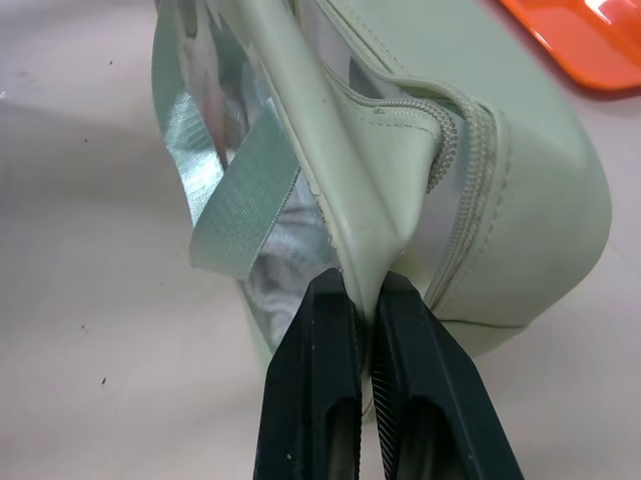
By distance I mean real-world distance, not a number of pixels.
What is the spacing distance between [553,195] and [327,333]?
2.59 inches

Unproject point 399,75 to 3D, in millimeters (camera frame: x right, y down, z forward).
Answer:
(20, -39, 93)

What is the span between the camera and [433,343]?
0.217 feet

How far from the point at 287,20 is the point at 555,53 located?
360 millimetres

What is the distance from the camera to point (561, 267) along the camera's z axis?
107 millimetres

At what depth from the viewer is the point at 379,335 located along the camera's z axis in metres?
0.072

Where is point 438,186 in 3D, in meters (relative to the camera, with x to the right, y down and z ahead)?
(0.027, -0.012, 0.087)

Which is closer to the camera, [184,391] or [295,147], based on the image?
[295,147]

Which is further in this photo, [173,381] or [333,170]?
[173,381]

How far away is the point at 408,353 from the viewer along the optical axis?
0.210ft

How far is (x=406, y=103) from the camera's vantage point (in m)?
0.089

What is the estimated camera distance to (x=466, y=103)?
3.23 inches

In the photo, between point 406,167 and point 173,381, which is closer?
point 406,167

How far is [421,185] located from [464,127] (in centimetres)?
1.6

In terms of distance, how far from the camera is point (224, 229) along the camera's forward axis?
134 millimetres

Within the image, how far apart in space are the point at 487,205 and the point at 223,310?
0.564 feet

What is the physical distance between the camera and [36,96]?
319 millimetres

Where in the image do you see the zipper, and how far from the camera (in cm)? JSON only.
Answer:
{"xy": [472, 151], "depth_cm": 8.2}
